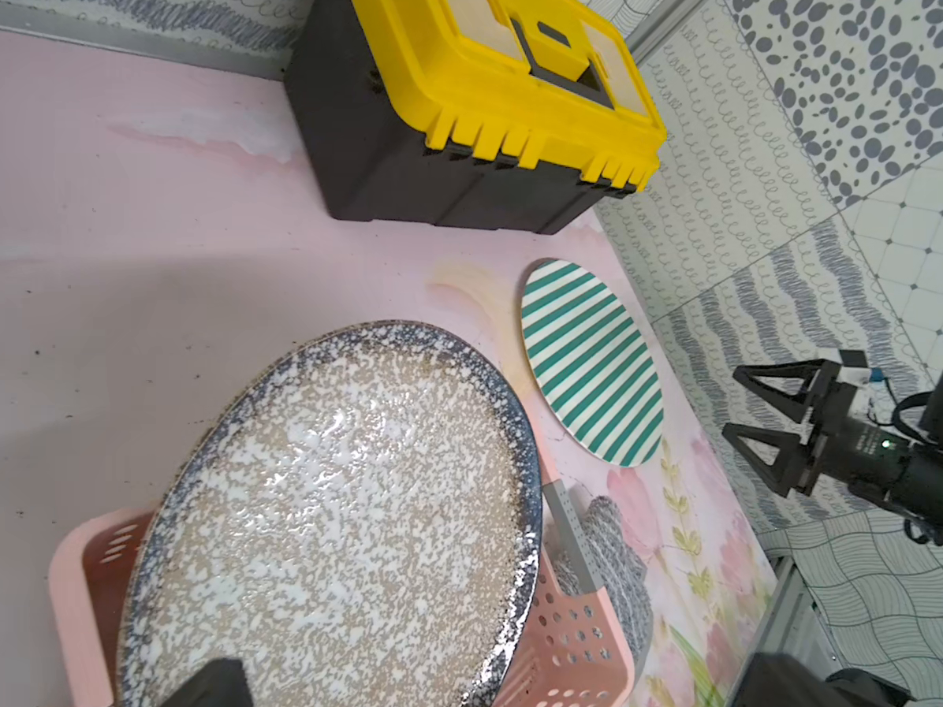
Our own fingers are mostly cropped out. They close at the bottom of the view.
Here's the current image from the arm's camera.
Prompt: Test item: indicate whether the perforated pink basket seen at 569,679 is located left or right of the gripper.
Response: right

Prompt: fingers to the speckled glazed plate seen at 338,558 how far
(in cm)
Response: 21.0

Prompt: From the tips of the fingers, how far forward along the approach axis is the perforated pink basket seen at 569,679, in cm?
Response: 20.0

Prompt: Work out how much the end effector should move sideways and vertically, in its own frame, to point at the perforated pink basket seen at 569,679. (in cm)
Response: right: 5.2, then down: 27.4

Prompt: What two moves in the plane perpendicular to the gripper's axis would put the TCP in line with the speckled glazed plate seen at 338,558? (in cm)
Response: left: 8.6, then down: 11.6

